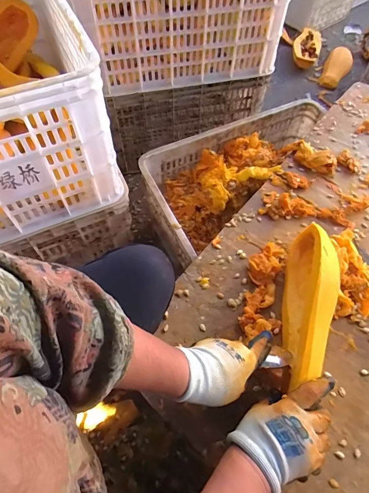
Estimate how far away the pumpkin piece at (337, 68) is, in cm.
137.2
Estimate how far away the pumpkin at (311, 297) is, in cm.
50.5
